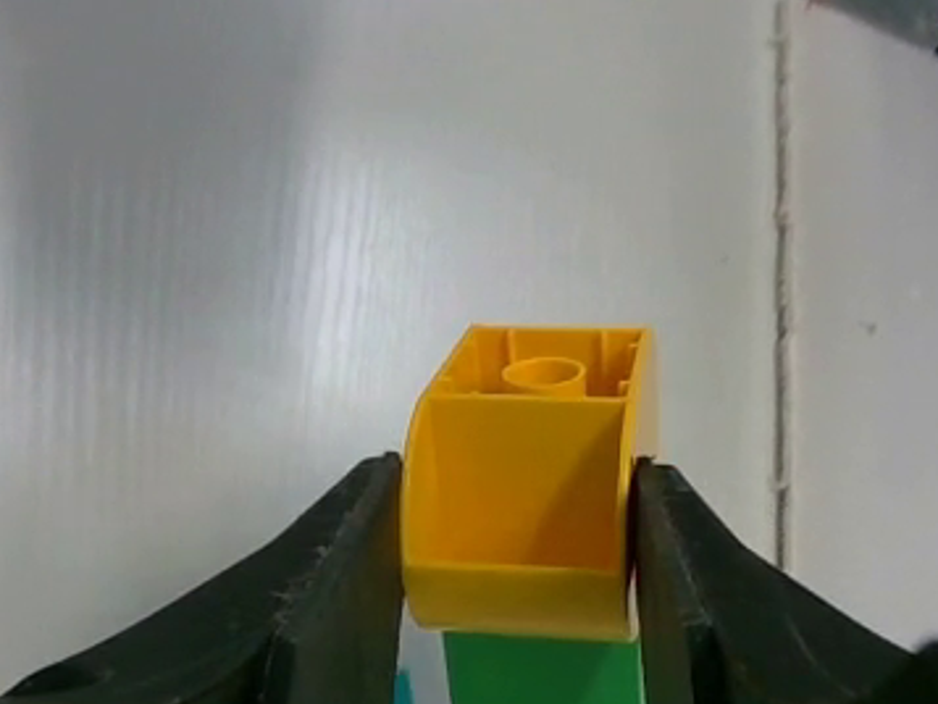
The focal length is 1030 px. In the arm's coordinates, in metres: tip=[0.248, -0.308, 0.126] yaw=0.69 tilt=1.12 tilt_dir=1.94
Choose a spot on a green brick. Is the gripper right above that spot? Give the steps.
Green brick: pixel (508, 676)
Going straight down, the gripper lands at: (520, 489)
Gap right in the picture ~ 0.005 m
Gap up in the picture ~ -0.027 m
Picture right, in the arm's axes = (cos(yaw), sin(yaw)) = (cos(0.69), sin(0.69)) = (0.771, 0.637)
Picture up, in the arm's axes = (-sin(yaw), cos(yaw)) = (-0.637, 0.771)
Move = gap right * picture right + gap up * picture up = 0.005 * (0.771, 0.637) + (-0.027) * (-0.637, 0.771) = (0.021, -0.018) m
Goal = tip + move = (0.248, -0.308) + (0.021, -0.018) = (0.269, -0.326) m
Length of the move = sqrt(0.021**2 + (-0.018)**2) = 0.028 m
Lined up (within 0.02 m)? 0.028 >= 0.02, so no
